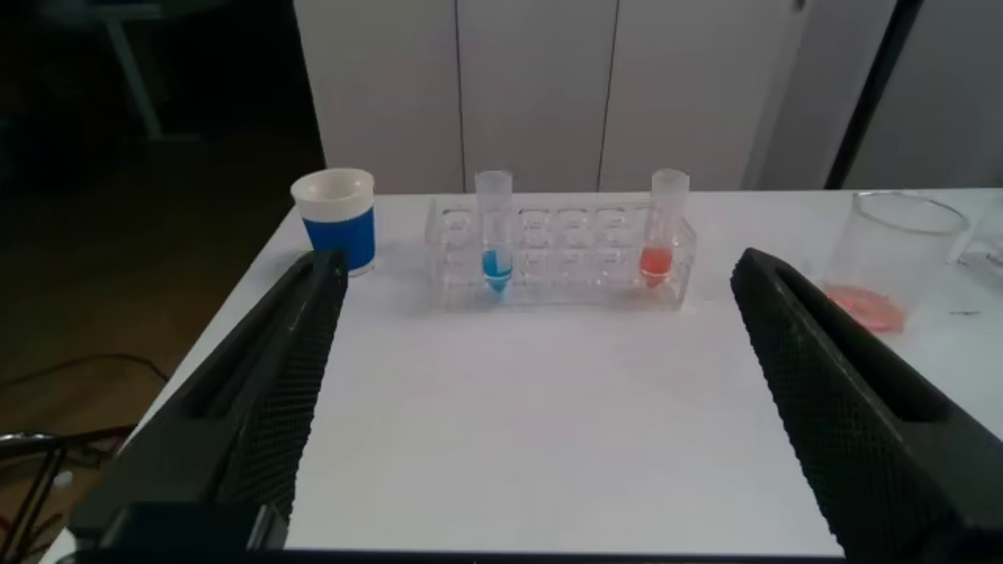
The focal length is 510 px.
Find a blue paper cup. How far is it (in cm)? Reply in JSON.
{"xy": [347, 226], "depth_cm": 48.6}
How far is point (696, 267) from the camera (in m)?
0.532
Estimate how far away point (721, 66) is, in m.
1.123
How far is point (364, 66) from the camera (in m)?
1.168
